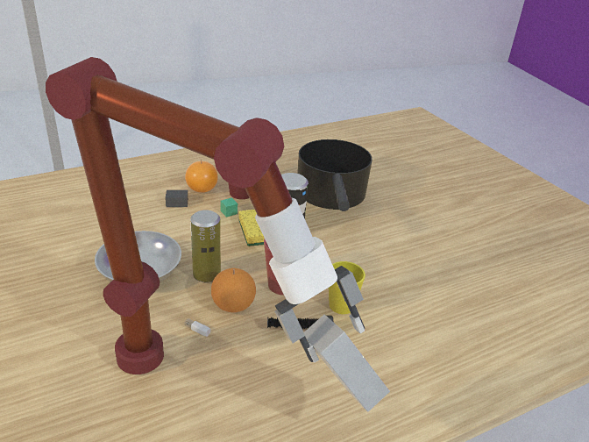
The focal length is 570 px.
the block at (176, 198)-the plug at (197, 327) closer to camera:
The plug
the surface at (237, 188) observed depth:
1.30m
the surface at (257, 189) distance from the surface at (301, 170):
0.69m
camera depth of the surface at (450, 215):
1.32m
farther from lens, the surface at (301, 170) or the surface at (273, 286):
The surface at (301, 170)
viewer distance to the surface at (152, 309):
1.00m
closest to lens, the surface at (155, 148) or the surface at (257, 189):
The surface at (257, 189)
